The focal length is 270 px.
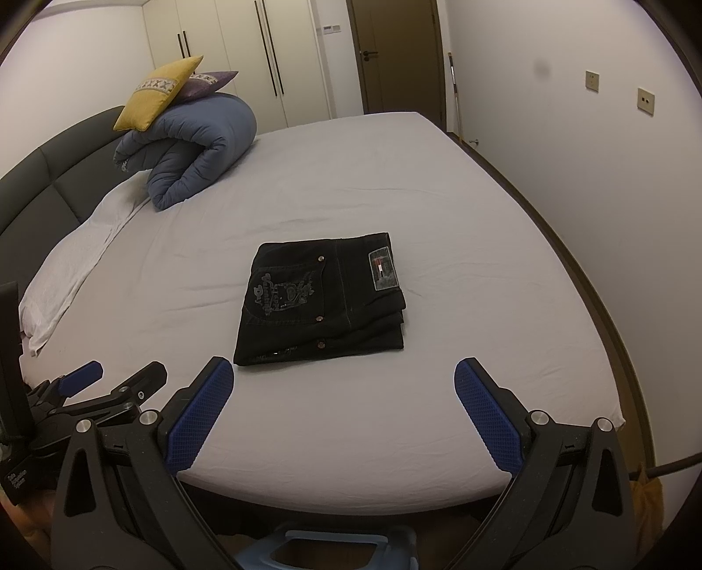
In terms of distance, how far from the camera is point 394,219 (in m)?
0.461

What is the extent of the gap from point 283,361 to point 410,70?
97.12 inches

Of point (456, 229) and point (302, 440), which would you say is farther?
point (456, 229)

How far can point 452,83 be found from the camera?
5.786ft

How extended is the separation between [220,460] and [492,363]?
0.328m

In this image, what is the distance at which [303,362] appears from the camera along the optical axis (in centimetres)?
31.2

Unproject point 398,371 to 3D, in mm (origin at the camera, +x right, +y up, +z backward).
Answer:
(53, -85, -288)

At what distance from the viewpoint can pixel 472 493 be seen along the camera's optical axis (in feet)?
0.640

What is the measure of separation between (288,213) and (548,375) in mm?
528

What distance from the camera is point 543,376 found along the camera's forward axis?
24.3cm

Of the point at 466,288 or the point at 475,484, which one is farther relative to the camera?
the point at 466,288

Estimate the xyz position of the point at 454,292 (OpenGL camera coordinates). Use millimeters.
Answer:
(136, 2, -339)

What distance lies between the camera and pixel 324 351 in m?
0.310

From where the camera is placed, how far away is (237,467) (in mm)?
234

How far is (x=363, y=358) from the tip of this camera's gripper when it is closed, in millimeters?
181

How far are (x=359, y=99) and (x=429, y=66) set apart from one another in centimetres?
71.2

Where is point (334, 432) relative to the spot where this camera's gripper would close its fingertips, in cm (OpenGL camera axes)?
(-1.8, -10.6, -12.3)

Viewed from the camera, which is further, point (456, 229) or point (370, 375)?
point (456, 229)

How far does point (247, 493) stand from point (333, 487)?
101mm

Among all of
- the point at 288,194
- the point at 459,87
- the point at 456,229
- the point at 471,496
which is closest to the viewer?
the point at 471,496

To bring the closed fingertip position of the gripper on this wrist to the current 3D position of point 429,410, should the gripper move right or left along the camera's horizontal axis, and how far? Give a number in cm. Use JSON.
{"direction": "right", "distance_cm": 8.0}

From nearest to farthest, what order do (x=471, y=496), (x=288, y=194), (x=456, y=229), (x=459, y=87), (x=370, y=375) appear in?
(x=471, y=496)
(x=370, y=375)
(x=456, y=229)
(x=288, y=194)
(x=459, y=87)

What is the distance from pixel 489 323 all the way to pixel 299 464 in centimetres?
27.0

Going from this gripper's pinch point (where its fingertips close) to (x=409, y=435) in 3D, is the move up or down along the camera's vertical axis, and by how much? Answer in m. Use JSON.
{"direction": "down", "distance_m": 0.105}

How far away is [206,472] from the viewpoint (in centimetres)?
23.1

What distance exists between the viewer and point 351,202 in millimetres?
521

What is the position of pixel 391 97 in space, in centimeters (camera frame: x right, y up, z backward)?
(34.9, 166.8, -186.4)
